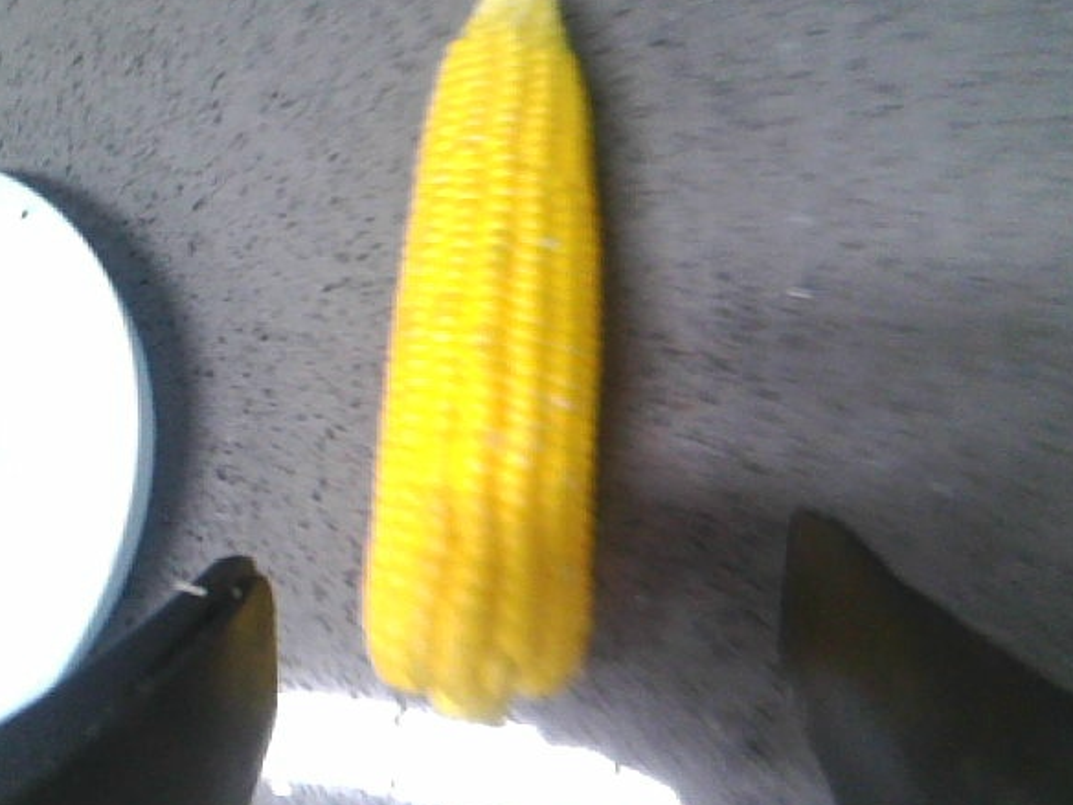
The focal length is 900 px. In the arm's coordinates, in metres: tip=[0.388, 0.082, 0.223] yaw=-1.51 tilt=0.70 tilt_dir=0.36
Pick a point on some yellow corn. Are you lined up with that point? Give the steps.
Yellow corn: at (487, 342)
Spot straight below the gripper: (644, 631)
Error right in the picture ~ -0.024 m
Error up in the picture ~ 0.058 m
Picture right, in the arm's axes = (cos(yaw), sin(yaw)) = (cos(-1.51), sin(-1.51)) = (0.061, -0.998)
Picture up, in the arm's axes = (-sin(yaw), cos(yaw)) = (0.998, 0.061)
Move = error right * picture right + error up * picture up = -0.024 * (0.061, -0.998) + 0.058 * (0.998, 0.061) = (0.056, 0.027) m
New position = tip + move = (0.388, 0.082) + (0.056, 0.027) = (0.444, 0.109) m
Distance to move = sqrt(0.056**2 + 0.027**2) = 0.062 m
Lined up (within 0.02 m)? 0.062 >= 0.02, so no
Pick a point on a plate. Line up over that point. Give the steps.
Plate: at (17, 465)
Spot straight below the gripper: (644, 631)
Error right in the picture ~ -0.172 m
Error up in the picture ~ 0.049 m
Picture right, in the arm's axes = (cos(yaw), sin(yaw)) = (cos(-1.51), sin(-1.51)) = (0.061, -0.998)
Picture up, in the arm's axes = (-sin(yaw), cos(yaw)) = (0.998, 0.061)
Move = error right * picture right + error up * picture up = -0.172 * (0.061, -0.998) + 0.049 * (0.998, 0.061) = (0.038, 0.175) m
New position = tip + move = (0.388, 0.082) + (0.038, 0.175) = (0.426, 0.257) m
Distance to move = sqrt(0.038**2 + 0.175**2) = 0.179 m
Lined up already (within 0.02 m)? 0.179 >= 0.02, so no
